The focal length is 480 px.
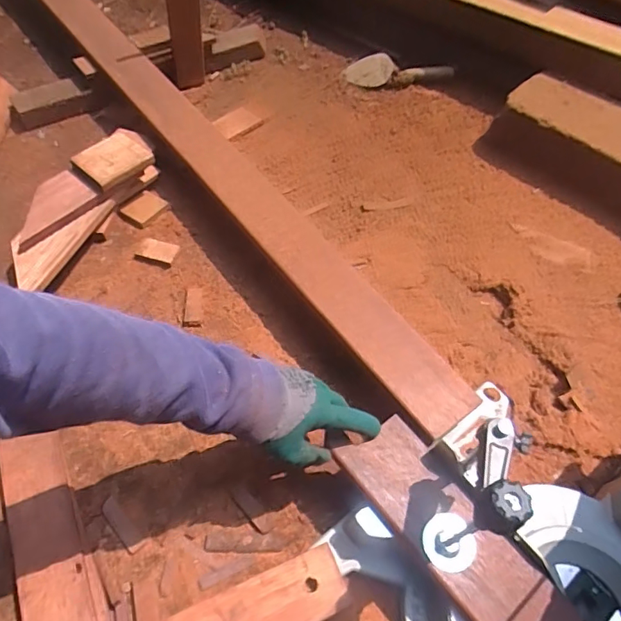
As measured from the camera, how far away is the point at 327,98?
3.574 ft

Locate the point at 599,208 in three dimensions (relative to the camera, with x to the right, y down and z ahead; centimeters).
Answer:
(54.2, -19.1, 90.9)

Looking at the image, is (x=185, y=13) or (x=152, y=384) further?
(x=185, y=13)

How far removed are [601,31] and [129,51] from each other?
94.2cm

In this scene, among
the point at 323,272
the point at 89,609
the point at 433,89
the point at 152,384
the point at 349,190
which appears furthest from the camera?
the point at 433,89

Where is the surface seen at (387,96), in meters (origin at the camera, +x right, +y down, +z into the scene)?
(0.176, -0.487, 1.103)

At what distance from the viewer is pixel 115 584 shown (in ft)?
1.759

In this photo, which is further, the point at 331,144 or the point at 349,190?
the point at 331,144

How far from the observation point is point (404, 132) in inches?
40.47

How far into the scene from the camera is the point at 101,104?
0.959 metres

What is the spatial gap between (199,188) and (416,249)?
0.406 m

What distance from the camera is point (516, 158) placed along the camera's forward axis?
3.197 ft

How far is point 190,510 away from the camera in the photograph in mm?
586

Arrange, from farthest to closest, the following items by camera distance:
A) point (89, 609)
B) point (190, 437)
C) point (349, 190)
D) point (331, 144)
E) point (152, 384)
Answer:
point (331, 144)
point (349, 190)
point (190, 437)
point (89, 609)
point (152, 384)

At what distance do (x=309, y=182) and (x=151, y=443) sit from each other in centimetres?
54.5

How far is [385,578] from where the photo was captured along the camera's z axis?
53.6 cm

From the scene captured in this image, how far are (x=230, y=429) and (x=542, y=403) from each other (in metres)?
0.451

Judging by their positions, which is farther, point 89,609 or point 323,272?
point 323,272

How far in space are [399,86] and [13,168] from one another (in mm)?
823

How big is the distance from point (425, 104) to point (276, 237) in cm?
59.4

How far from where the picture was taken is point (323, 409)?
498mm

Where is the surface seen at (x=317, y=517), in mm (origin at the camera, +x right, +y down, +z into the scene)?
(9, 248, 582)

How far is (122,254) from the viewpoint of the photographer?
2.586ft
